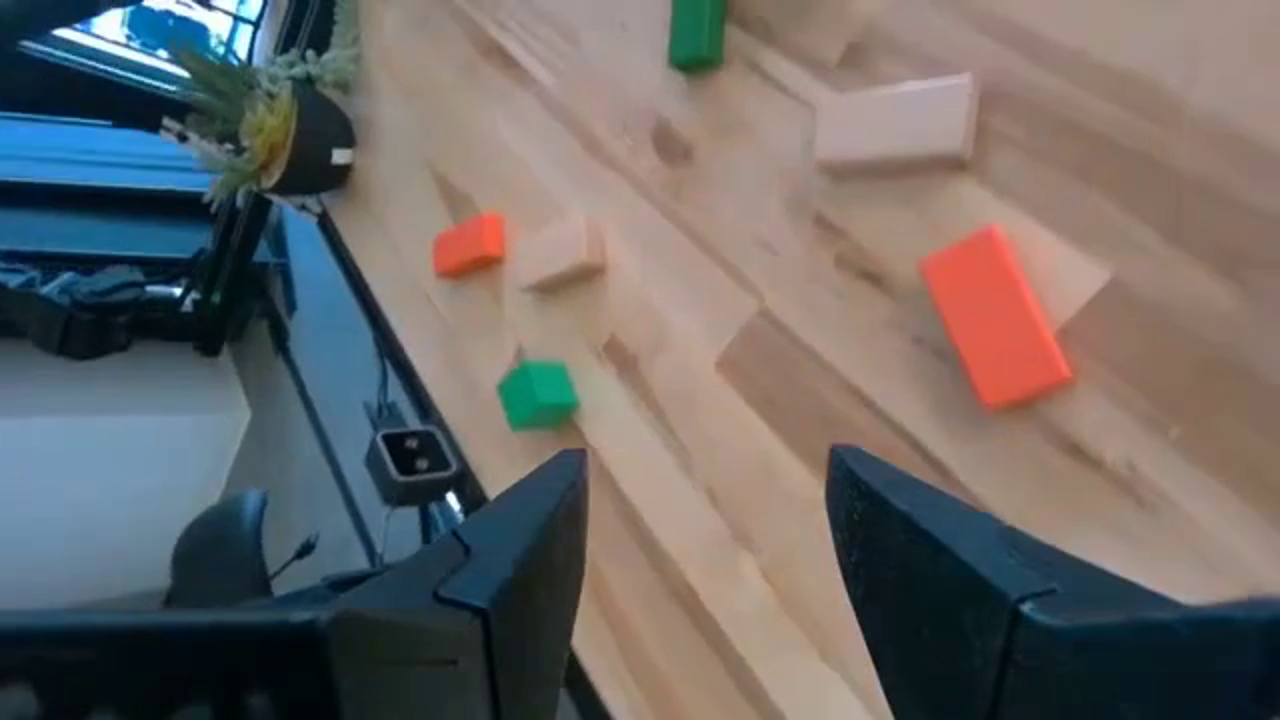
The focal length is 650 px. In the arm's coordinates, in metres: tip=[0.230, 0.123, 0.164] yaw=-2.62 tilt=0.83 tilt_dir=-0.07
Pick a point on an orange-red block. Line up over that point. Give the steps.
Orange-red block: at (989, 309)
Spot straight below the gripper: (1002, 438)
Offset right in the image ≈ 0.000 m
Offset up in the image ≈ 0.046 m
Image right, in the arm's axes = (cos(yaw), sin(yaw)) = (cos(-2.62), sin(-2.62)) = (-0.867, -0.498)
Image up, in the arm's axes = (-sin(yaw), cos(yaw)) = (0.498, -0.867)
Move = offset right × image right + offset up × image up = 0.000 × (-0.867, -0.498) + 0.046 × (0.498, -0.867) = (0.023, -0.040) m
New position = tip + move = (0.230, 0.123) + (0.023, -0.040) = (0.253, 0.083) m
Distance to move = √(0.023² + (-0.040)²) = 0.046 m
Already lined up (within 0.02 m)? 0.046 ≥ 0.02, so no
